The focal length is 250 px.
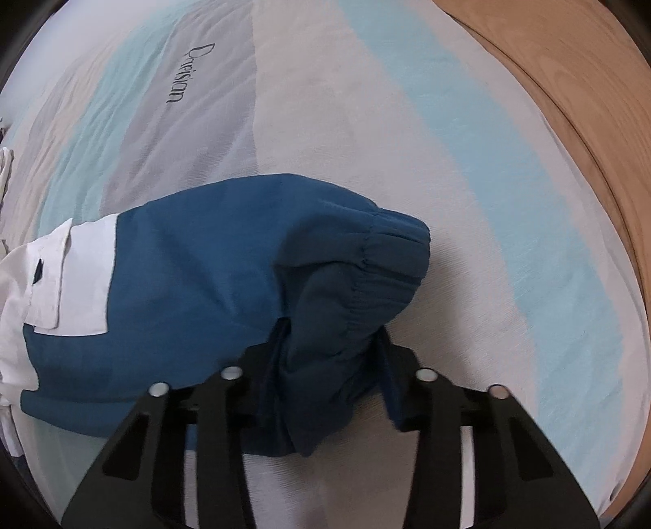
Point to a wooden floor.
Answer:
(570,81)

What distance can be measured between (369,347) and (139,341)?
118mm

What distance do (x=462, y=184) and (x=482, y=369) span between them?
0.121 m

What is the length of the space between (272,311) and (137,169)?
0.546 feet

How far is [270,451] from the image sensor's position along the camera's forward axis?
0.275ft

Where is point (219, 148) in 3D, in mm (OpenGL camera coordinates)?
(-81, 83, -152)

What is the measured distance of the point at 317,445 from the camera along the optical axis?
0.098 metres

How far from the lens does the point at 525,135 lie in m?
0.185

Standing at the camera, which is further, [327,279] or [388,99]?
[388,99]

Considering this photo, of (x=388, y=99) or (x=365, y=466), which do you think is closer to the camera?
(x=365, y=466)

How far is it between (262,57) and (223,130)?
0.127 m

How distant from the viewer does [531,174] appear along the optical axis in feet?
0.540

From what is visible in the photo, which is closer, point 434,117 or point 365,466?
point 365,466

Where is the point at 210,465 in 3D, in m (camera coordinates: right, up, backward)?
(-0.028, -0.046, -0.039)

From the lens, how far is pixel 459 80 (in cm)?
20.2

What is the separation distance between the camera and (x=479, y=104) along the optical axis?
7.50 inches

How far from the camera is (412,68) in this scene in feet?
0.654

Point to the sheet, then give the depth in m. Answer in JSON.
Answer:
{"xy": [366, 122], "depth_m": 0.165}

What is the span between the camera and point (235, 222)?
0.114 meters
